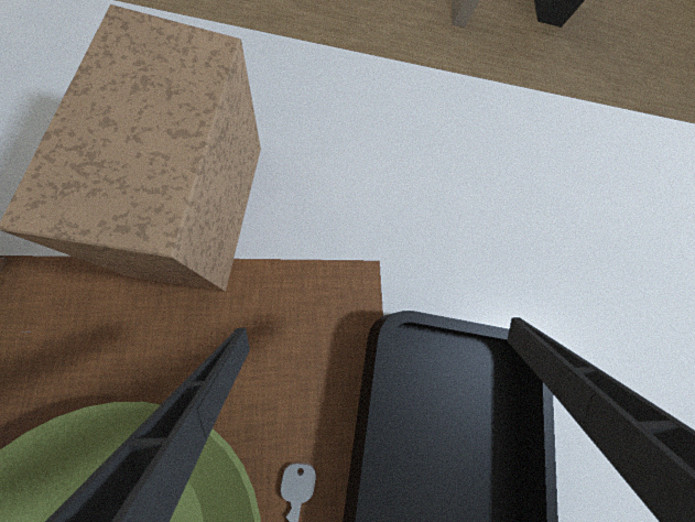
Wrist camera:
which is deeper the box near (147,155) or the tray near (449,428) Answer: tray
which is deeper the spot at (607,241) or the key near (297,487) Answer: spot at (607,241)
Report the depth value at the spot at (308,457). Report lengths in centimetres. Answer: 17.2
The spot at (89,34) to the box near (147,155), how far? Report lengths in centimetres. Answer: 20.5
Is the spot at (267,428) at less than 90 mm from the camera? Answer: No
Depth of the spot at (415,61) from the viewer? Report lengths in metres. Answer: 1.264
